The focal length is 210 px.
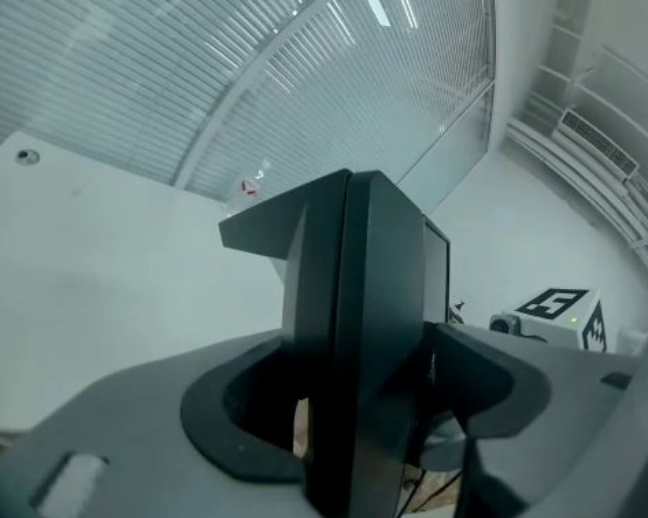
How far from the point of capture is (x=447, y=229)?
1967mm

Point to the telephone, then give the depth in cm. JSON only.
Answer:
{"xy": [363, 330], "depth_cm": 7.9}

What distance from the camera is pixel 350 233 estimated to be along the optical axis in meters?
0.084

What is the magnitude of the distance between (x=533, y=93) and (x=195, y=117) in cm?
299.2

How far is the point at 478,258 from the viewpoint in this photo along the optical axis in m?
1.798

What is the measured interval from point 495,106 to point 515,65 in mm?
401

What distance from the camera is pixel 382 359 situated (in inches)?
3.43

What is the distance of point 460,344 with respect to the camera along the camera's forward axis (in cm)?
7.9

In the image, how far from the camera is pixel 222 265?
21.48 inches

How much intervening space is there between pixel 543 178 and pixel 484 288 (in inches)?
60.76

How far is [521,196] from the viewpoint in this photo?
1.594 m

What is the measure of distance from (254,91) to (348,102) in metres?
0.370

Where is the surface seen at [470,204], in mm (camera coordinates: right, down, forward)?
(1603, -568, 1857)

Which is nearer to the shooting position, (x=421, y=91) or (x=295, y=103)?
(x=295, y=103)

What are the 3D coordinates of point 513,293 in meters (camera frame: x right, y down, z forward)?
(1.918, 0.443, 1.613)

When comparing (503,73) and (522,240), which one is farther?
(522,240)

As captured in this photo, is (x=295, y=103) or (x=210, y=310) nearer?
(x=210, y=310)

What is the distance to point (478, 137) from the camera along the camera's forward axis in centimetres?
138.0
